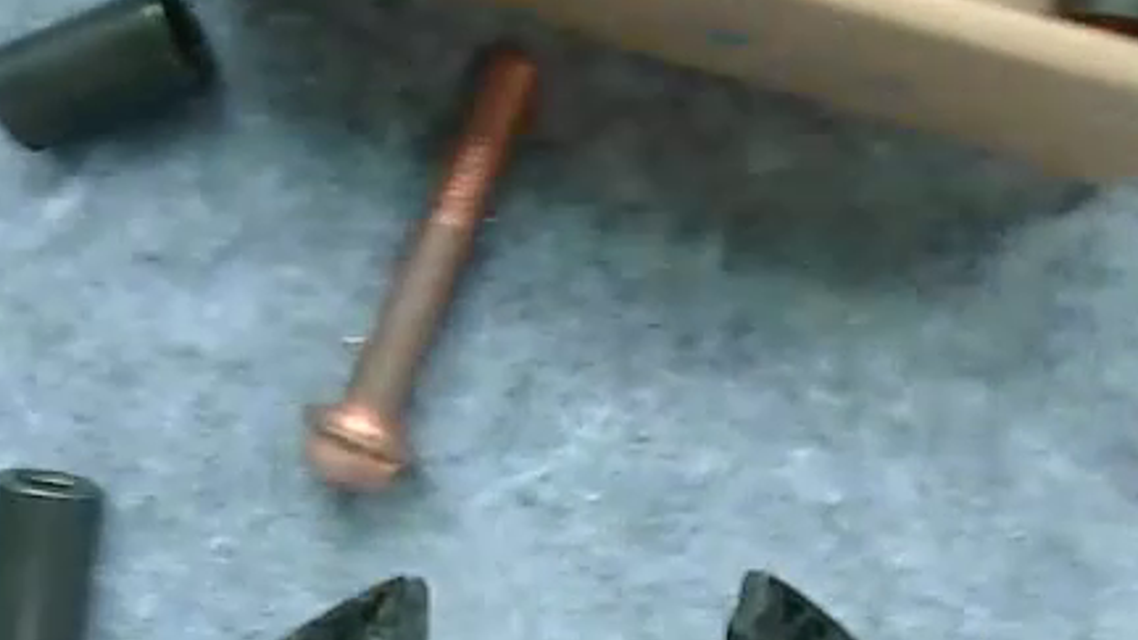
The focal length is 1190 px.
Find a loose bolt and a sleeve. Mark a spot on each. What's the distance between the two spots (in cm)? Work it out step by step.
Loose bolt: at (433, 272), depth: about 18.8 cm
Sleeve: at (38, 575), depth: about 19.5 cm
Gap in the image plane: about 8.1 cm
Depth gap = 19.5 - 18.8 = 0.7 cm
Total distance = sqrt(gap in the image plane^2 + depth gap^2) = sqrt(8.1^2 + 0.7^2) = 8.1 cm
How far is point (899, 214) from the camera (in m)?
0.184
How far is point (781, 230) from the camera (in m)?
0.187
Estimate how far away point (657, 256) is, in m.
0.190
